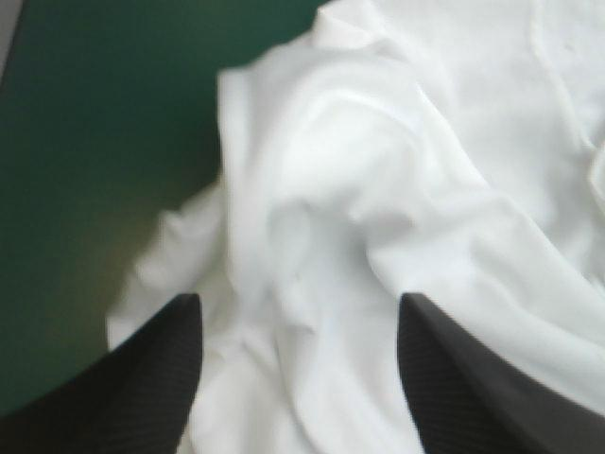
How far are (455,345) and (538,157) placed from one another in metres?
0.18

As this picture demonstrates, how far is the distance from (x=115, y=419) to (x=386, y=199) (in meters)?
0.17

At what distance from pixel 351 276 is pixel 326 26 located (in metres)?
0.13

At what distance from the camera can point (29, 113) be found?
0.822ft

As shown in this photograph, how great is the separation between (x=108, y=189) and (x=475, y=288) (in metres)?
0.19

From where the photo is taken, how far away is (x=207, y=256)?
0.792 ft

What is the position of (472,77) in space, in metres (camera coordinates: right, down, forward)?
(0.088, -0.065, 0.240)

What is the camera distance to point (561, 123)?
23.4cm

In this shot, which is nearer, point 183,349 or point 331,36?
point 183,349

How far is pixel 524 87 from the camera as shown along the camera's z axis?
0.781 ft

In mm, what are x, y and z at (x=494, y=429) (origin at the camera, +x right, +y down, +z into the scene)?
(28, 32, 66)

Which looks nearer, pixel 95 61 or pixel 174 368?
pixel 174 368

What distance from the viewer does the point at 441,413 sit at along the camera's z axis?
0.09 m

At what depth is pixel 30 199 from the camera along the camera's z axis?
248 millimetres

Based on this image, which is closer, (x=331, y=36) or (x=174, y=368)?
(x=174, y=368)

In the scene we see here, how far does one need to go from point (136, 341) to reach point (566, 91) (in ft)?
0.78

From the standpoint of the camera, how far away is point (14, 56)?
0.828 feet

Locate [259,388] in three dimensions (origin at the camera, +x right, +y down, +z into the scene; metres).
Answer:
(-0.019, 0.091, 0.230)

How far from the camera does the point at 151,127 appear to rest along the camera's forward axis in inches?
9.72

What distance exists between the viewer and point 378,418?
8.77 inches

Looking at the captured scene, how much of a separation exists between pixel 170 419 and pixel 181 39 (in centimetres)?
20.4
